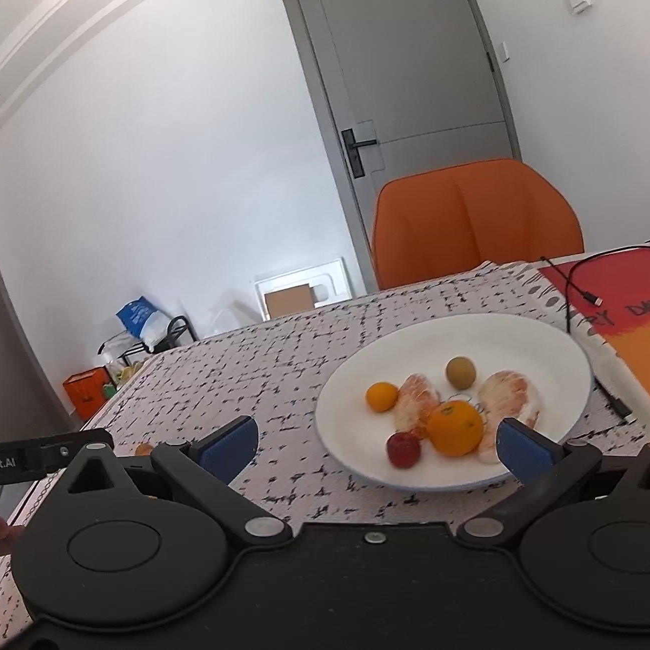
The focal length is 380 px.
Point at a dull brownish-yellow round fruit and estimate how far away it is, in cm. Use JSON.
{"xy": [460, 371], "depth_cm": 29.9}
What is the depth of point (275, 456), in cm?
29.4
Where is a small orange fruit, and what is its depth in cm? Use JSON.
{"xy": [454, 427], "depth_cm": 22.8}
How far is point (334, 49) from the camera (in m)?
1.35
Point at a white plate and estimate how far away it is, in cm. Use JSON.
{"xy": [499, 341], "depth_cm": 32.1}
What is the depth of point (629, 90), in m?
0.64
